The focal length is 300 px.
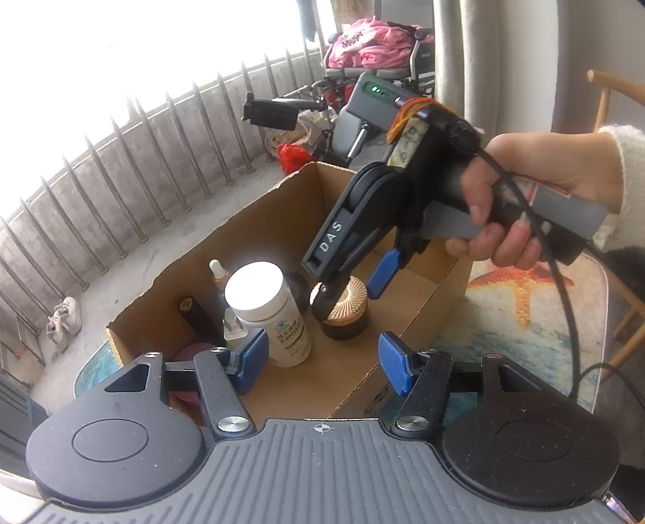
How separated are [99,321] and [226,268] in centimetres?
126.8

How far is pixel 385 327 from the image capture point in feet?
1.064

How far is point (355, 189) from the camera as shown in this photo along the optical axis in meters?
0.171

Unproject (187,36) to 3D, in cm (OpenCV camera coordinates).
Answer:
(-66.8, -106.5, 97.8)

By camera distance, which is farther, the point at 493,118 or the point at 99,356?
the point at 493,118

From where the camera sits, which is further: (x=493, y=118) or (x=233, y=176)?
(x=233, y=176)

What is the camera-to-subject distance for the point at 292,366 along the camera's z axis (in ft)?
1.009

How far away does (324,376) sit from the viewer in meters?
0.298

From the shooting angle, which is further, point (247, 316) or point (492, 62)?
point (492, 62)

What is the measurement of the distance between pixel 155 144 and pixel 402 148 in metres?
1.476

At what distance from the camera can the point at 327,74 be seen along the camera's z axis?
115.8 cm

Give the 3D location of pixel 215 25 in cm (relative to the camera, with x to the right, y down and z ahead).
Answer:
(-55.5, -115.4, 102.3)

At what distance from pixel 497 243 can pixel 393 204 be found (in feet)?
0.234

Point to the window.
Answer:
(121, 40)

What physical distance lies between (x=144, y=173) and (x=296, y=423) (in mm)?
1600

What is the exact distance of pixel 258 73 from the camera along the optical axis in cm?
133.6

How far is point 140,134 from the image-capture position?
3.726ft

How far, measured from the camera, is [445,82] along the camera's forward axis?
87.2cm
